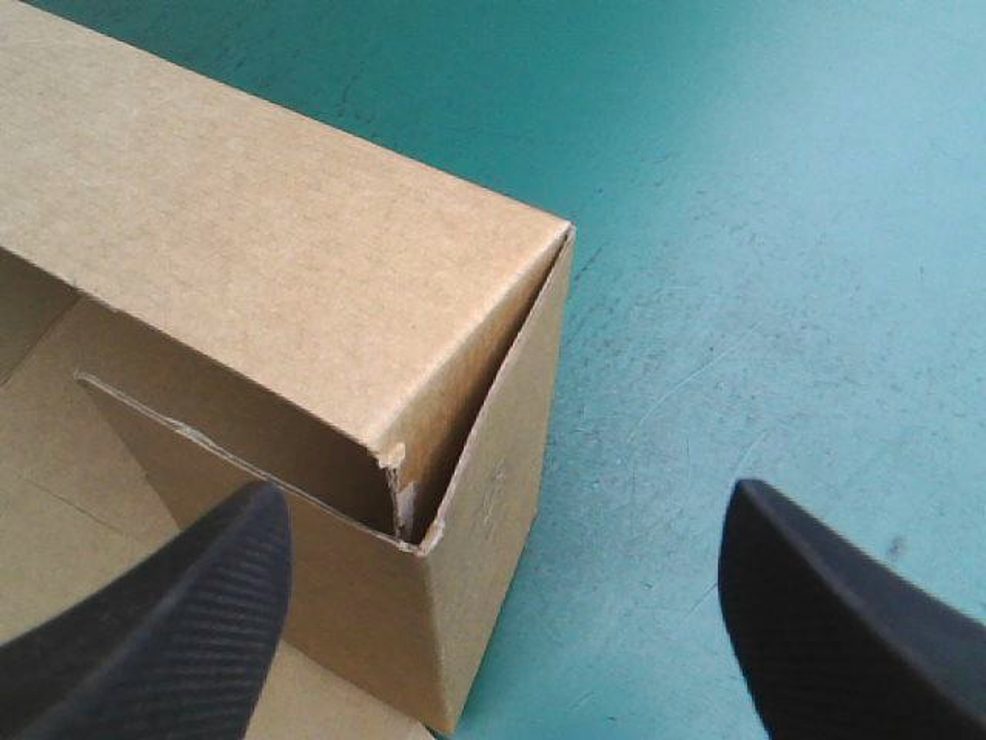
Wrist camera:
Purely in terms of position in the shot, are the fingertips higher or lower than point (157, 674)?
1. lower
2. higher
2. higher
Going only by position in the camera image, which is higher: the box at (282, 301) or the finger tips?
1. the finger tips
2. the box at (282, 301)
2. the box at (282, 301)
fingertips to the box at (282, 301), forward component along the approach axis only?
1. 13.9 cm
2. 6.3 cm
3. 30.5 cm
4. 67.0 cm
2. 6.3 cm
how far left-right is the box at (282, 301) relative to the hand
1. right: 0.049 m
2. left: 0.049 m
2. left: 0.049 m
